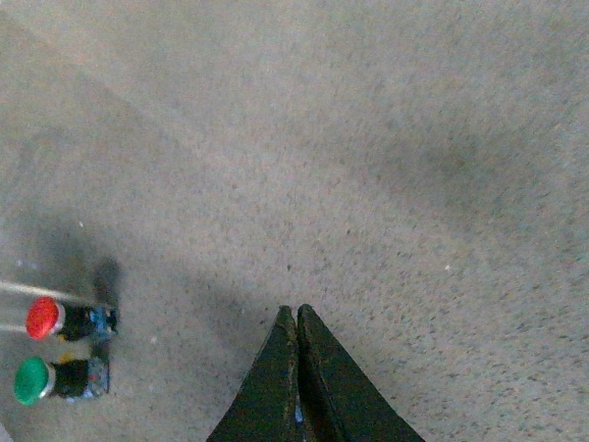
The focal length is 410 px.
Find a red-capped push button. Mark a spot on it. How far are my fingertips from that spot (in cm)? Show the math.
Where the fingertips would meet: at (295, 317), depth ~ 10.0 cm
Red-capped push button: at (44, 318), depth ~ 35.1 cm
Ahead = object depth - fingertip depth = 35.1 - 10.0 = 25.1 cm
Right of the fingertips ~ -19.8 cm
Down from the fingertips ~ 5.8 cm
Straight-line distance = sqrt(ahead**2 + right**2 + down**2) = sqrt(25.1**2 + (-19.8)**2 + 5.8**2) = 32.5 cm
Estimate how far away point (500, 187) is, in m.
0.276
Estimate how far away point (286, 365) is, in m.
0.076
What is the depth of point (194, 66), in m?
0.469
